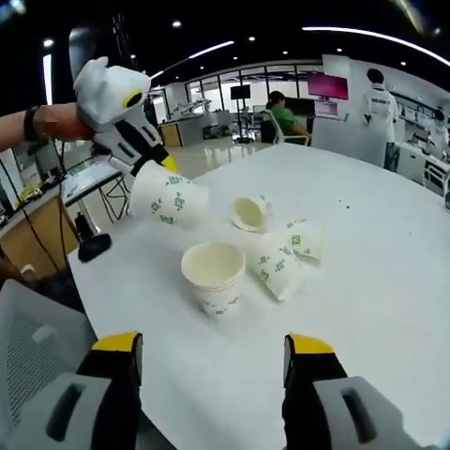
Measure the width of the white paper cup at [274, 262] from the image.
approx. 5.9 cm

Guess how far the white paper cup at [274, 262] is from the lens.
approx. 26.1 cm

